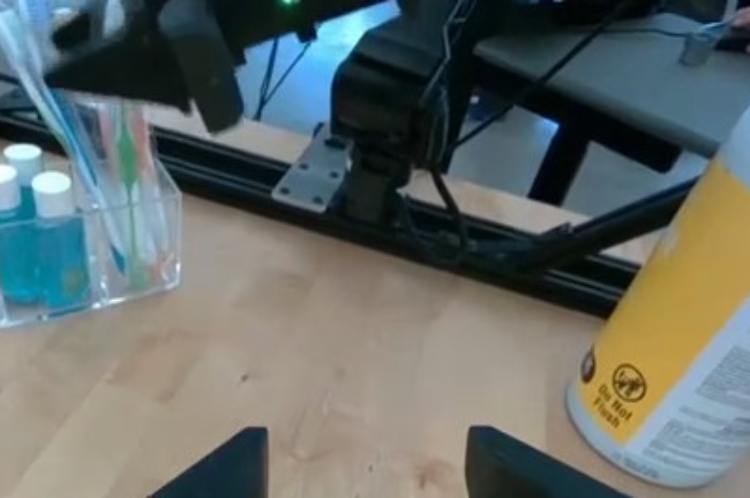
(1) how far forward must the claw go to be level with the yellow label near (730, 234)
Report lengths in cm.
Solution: 19.8
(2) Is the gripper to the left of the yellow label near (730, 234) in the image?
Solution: Yes
